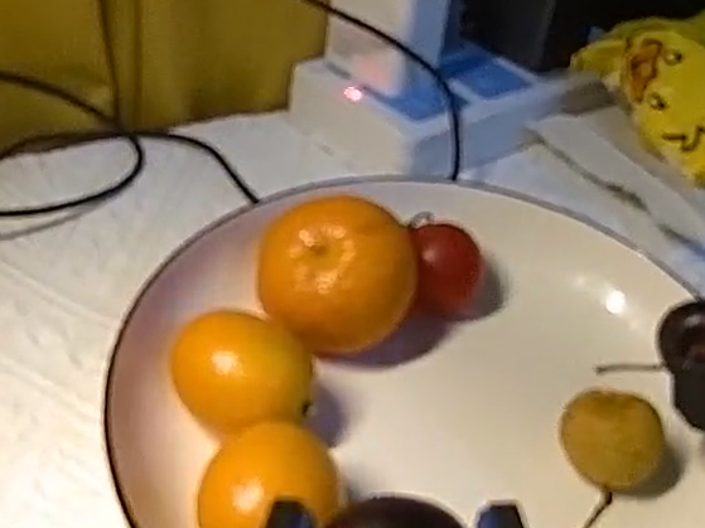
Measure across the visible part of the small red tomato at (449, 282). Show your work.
Physical span ≈ 2.9 cm
Edges: (446, 222), (451, 316)
Span in the image = √((451 - 446)² + (316 - 222)²) = 94 px
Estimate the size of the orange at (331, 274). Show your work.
Physical span ≈ 4.3 cm
Edges: (256, 274), (416, 274)
Span in the image = 416 - 256 = 160 px
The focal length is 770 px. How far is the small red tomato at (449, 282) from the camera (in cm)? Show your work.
Depth = focal length × physical span / span in the image = 770 × 2.9 / 94 = 23.8 cm
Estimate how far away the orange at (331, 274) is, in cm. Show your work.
Depth = focal length × physical span / span in the image = 770 × 4.3 / 160 = 20.7 cm
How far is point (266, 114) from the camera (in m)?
0.328
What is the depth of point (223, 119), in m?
0.320
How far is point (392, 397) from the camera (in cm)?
21.4
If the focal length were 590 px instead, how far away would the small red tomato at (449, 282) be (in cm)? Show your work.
Depth = focal length × physical span / span in the image = 590 × 2.9 / 94 = 18.2 cm
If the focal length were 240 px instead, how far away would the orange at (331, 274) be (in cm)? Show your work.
Depth = focal length × physical span / span in the image = 240 × 4.3 / 160 = 6.5 cm
